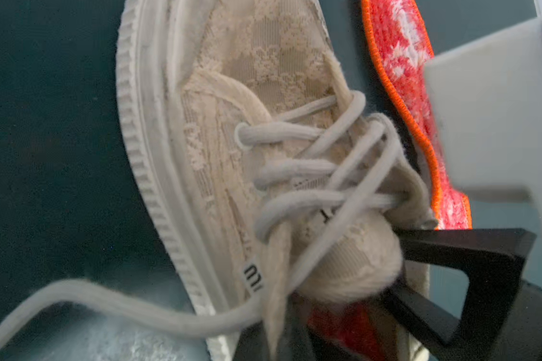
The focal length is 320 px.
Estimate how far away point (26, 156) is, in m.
0.116
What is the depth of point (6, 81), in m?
0.115
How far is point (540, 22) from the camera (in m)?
0.063
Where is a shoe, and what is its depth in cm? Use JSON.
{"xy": [262, 164], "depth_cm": 11.5}
